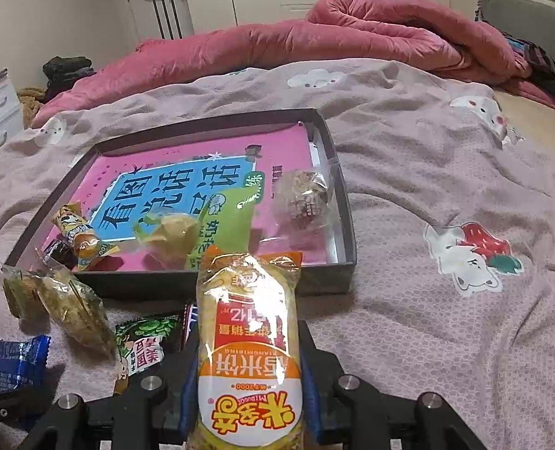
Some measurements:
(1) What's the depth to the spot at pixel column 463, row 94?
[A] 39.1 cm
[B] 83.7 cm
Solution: [A]
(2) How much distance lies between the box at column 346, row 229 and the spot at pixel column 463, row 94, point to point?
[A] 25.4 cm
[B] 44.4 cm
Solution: [B]
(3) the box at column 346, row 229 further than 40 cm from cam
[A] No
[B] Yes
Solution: [A]
